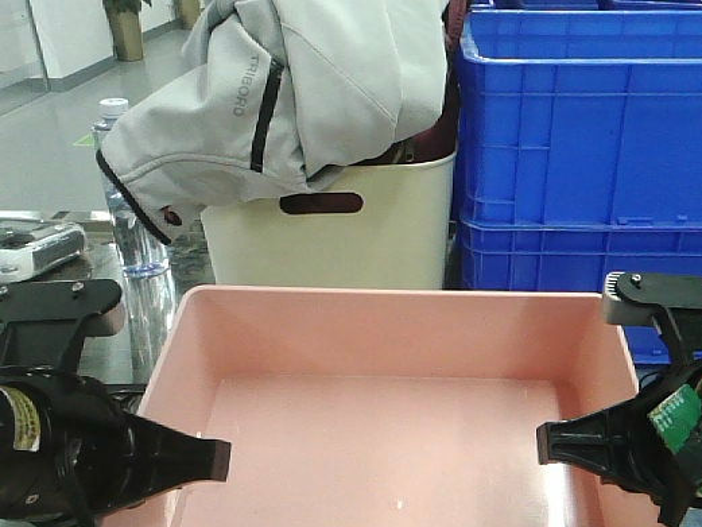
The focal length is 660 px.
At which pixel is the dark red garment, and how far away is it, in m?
(439, 143), 0.638 m
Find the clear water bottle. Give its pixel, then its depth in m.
(138, 241), 0.874 m
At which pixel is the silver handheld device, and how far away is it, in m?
(28, 247), 0.838 m
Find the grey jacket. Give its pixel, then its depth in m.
(306, 58), 0.482 m
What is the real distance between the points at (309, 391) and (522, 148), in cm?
28.7
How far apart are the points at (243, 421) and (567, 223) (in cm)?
34.5
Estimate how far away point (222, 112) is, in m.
0.486
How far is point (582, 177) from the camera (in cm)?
62.6
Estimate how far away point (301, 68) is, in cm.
48.0
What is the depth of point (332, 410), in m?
0.538
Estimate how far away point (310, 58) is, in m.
0.483
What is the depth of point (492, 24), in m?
0.857
